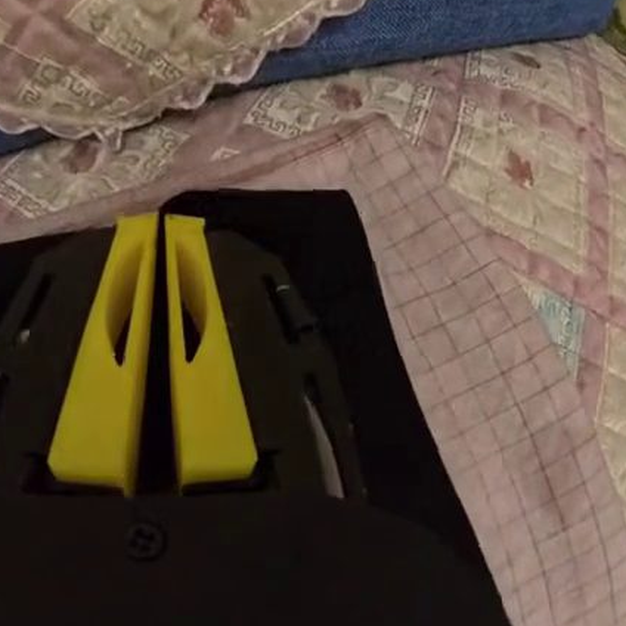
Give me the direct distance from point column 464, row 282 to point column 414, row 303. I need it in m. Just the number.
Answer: 0.044
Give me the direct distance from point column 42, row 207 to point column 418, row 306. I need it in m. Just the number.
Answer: 0.333
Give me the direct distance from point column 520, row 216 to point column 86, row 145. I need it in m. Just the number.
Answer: 0.432
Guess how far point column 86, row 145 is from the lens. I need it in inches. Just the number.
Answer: 13.6
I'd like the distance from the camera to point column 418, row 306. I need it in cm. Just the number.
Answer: 30.4
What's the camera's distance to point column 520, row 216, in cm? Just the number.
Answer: 37.6
